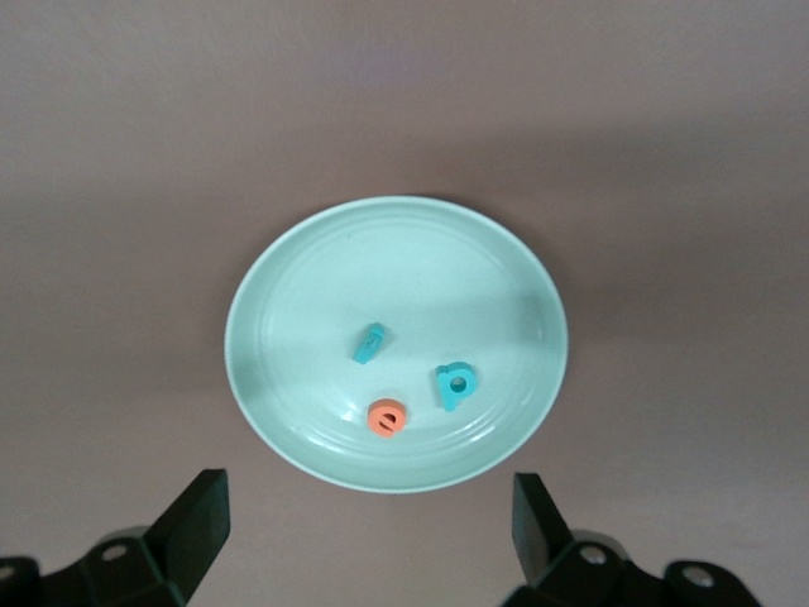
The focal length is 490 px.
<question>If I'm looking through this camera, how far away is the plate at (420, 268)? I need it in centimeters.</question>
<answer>28.6</answer>
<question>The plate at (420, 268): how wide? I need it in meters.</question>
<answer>0.196</answer>
